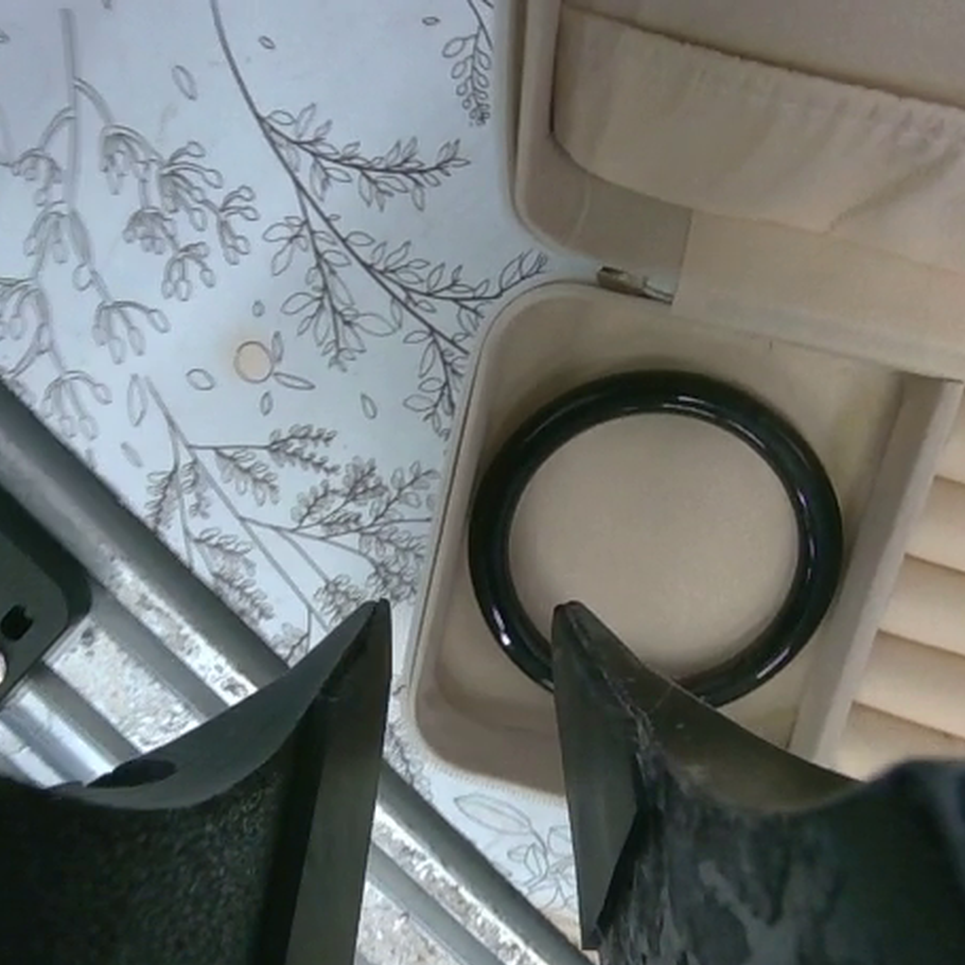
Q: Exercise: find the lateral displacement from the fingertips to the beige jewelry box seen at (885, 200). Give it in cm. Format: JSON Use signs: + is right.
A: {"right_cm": 6.2}
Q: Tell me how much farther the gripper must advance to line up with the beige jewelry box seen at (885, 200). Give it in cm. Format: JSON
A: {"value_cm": 3.5}
